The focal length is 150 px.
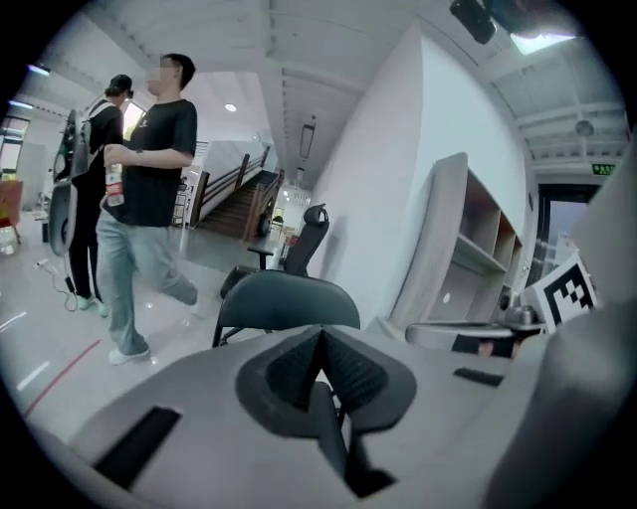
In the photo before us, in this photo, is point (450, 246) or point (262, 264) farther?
point (262, 264)

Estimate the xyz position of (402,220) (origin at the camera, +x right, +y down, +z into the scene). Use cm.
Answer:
(26.8, -10.7, 44.1)

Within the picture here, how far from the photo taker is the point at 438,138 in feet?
1.287

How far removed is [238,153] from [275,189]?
1574 mm

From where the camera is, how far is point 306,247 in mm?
1025

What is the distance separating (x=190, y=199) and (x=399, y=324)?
12.953ft

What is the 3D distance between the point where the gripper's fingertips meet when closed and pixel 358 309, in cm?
52.3

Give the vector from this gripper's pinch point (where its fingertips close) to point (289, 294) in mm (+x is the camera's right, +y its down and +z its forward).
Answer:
(-98, 71, 323)

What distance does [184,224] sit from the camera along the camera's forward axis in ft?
8.290

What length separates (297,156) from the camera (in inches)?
137.79

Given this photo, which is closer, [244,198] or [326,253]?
[326,253]

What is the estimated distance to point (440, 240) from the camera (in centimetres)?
36.9

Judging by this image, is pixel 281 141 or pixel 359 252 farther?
pixel 281 141

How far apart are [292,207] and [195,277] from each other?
4.423 meters

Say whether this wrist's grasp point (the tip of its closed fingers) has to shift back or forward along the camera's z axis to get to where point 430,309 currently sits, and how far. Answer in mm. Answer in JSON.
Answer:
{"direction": "forward", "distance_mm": 248}

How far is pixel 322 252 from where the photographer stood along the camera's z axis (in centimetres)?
141.4

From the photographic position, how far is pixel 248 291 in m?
0.402

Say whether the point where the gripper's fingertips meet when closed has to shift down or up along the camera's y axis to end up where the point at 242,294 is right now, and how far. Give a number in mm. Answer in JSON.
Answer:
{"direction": "down", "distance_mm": 66}

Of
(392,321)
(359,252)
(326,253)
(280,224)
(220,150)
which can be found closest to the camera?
(392,321)

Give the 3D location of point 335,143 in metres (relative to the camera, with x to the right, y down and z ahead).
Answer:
(0.336, -2.228, 2.634)

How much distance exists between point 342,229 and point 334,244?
0.144 meters

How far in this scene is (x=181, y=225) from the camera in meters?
2.473

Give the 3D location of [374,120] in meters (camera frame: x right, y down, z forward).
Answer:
(0.398, -0.956, 0.833)

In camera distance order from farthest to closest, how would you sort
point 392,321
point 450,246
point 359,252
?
point 359,252 > point 392,321 > point 450,246

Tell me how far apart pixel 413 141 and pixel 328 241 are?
3.145ft

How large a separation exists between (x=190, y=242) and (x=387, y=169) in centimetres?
266.2

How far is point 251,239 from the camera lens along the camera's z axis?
2.981m
